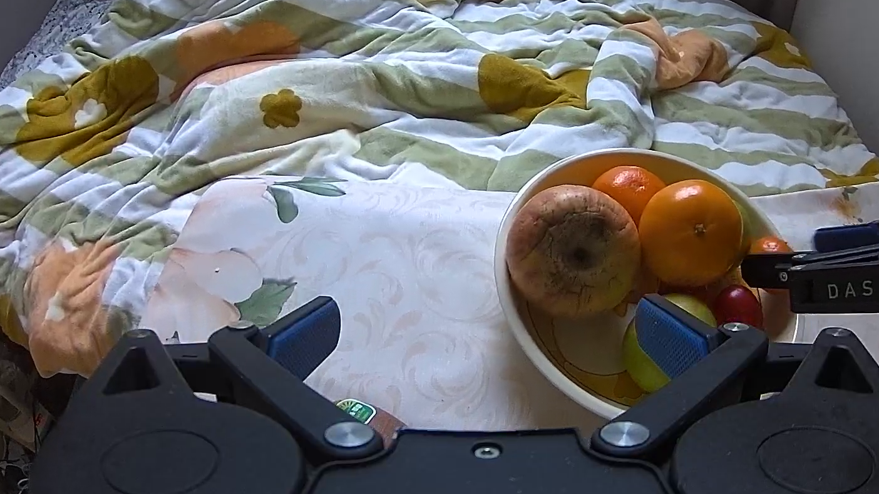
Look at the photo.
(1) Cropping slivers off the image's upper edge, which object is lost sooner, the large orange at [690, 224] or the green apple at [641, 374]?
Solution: the large orange
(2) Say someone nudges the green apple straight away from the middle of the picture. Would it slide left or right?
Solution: right
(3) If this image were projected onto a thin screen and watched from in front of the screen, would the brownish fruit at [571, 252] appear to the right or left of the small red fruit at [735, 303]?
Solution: left
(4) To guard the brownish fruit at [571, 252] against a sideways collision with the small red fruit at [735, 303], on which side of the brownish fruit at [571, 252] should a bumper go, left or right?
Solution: right
